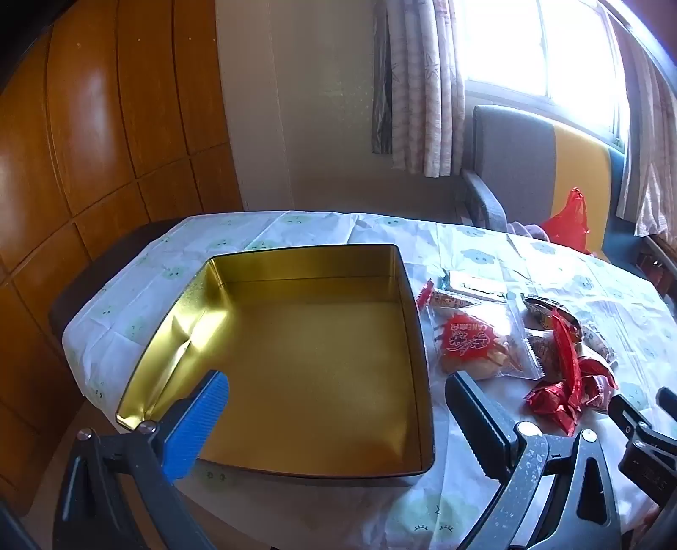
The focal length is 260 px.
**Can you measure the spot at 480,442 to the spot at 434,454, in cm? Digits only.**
7.5

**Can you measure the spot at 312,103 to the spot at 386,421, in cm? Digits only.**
152.6

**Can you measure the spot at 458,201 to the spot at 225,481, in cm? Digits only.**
140.4

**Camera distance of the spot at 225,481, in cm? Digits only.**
16.9

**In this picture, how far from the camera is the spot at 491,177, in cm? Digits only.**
87.4

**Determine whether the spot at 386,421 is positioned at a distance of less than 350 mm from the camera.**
Yes.

